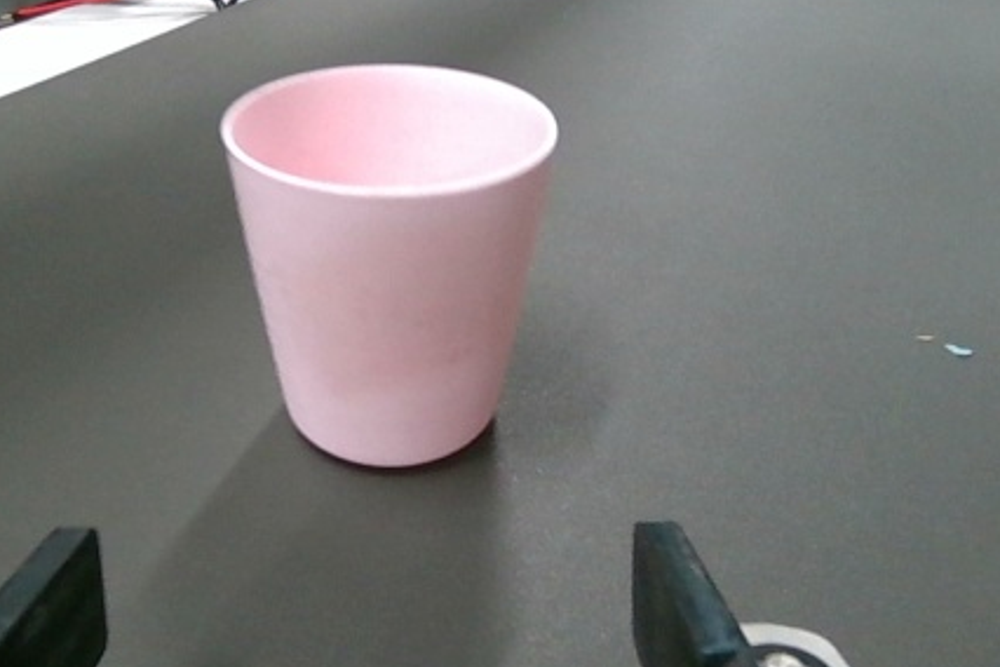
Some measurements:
gripper move toward the small light-pink plastic cup (metres; positive means right and up and forward) = 0.002, 0.044, 0.034
